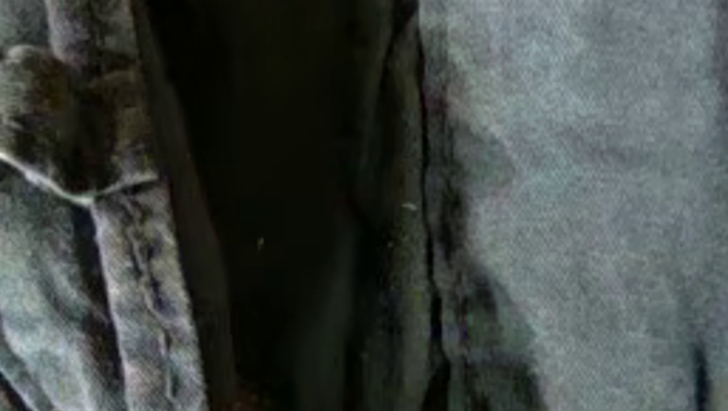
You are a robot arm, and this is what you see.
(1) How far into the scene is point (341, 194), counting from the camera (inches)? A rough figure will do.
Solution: Close to 4 inches.
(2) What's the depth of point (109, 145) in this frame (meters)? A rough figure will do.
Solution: It's roughly 0.10 meters from the lens.
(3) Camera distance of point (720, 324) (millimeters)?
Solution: Depth: 99 millimeters.
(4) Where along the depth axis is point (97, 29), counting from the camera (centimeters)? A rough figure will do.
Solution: Approximately 11 centimeters.
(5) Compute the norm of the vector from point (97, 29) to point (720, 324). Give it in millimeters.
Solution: About 76 millimeters.
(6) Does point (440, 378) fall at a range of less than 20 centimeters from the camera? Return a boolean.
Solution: True
